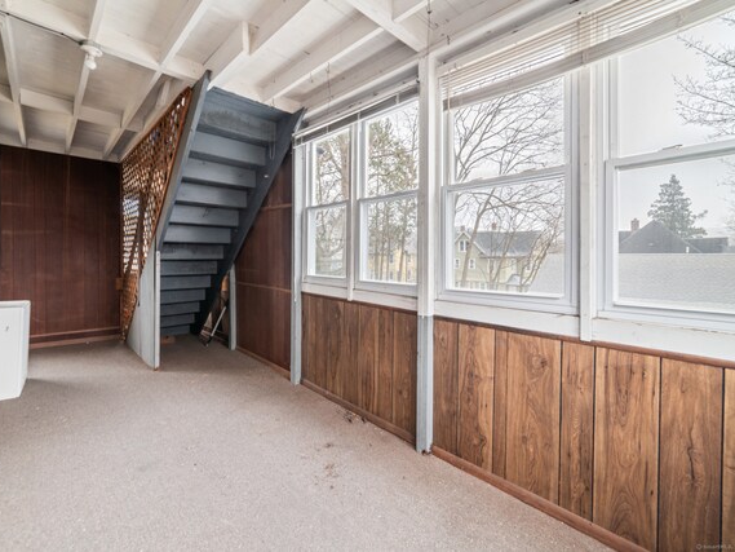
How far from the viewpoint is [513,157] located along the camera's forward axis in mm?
2004

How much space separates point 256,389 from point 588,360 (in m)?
2.61

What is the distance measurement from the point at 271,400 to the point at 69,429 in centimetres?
138

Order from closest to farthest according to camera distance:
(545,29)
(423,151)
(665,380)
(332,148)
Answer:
(665,380), (545,29), (423,151), (332,148)

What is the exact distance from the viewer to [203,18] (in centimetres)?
224

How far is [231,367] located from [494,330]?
9.48ft

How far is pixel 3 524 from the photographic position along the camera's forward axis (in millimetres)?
1565

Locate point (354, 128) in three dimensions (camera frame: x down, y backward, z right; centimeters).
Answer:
(-114, -286, -11)

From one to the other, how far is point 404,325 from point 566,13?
1.82 meters

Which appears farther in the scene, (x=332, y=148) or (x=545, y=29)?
(x=332, y=148)

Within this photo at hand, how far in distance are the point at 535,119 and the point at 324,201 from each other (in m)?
1.81

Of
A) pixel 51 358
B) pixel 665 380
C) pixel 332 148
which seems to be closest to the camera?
pixel 665 380

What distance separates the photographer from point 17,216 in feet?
14.4

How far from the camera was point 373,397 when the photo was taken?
8.87 ft

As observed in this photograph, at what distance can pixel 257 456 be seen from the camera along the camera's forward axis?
2189mm

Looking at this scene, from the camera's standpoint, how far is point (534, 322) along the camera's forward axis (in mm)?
1864

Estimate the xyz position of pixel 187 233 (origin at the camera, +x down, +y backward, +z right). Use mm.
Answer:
(-444, -3760, -1873)

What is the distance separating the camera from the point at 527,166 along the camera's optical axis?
6.37ft

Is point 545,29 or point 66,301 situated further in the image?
point 66,301

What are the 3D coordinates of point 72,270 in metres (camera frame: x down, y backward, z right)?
(-0.07, -4.80, -3.97)

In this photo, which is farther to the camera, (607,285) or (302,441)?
(302,441)

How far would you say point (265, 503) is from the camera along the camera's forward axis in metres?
1.79

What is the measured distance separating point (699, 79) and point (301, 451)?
264cm
